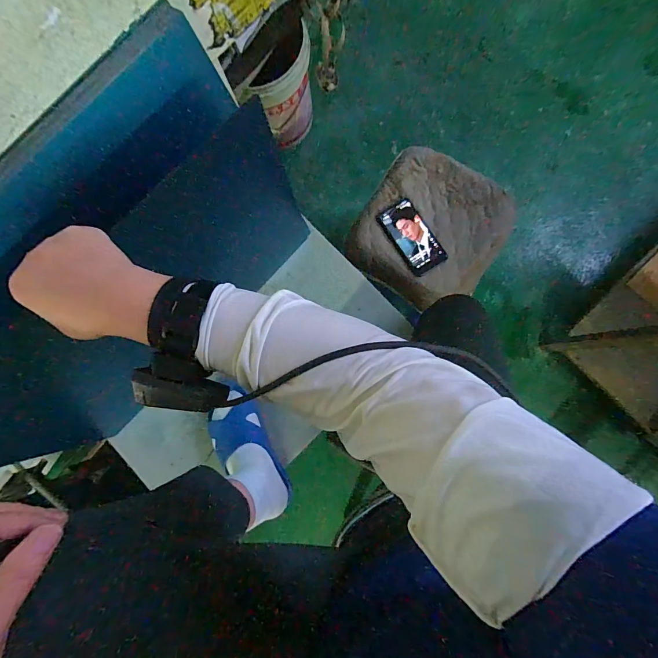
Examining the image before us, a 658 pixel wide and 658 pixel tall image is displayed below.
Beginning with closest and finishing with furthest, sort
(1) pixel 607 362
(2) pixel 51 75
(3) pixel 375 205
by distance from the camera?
(2) pixel 51 75 → (3) pixel 375 205 → (1) pixel 607 362

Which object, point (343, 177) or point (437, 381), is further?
point (343, 177)

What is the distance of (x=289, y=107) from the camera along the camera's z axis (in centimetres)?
110.0

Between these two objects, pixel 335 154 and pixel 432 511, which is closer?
pixel 432 511

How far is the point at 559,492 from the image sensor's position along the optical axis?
0.494ft

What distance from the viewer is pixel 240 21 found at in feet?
1.458

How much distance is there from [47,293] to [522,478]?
360mm

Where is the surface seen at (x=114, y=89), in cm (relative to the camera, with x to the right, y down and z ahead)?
(-22.6, -25.2, 38.3)

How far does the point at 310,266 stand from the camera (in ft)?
2.438

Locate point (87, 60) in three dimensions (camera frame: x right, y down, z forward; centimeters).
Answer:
(-23.5, -26.2, 35.4)

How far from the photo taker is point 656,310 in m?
1.051

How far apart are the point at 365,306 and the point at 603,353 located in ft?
2.422

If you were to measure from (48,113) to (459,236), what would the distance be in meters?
0.721

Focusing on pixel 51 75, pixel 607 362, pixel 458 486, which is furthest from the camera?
pixel 607 362

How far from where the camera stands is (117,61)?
0.369 metres

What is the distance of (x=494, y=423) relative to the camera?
0.188 m

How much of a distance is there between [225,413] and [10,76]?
53.5 cm

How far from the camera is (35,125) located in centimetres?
35.9

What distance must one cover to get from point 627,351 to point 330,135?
35.55 inches

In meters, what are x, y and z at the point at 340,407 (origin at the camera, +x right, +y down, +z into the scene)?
(0.008, 0.055, 0.254)

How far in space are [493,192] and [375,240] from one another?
283 millimetres

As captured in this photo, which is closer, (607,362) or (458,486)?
(458,486)

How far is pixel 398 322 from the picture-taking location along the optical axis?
710 millimetres
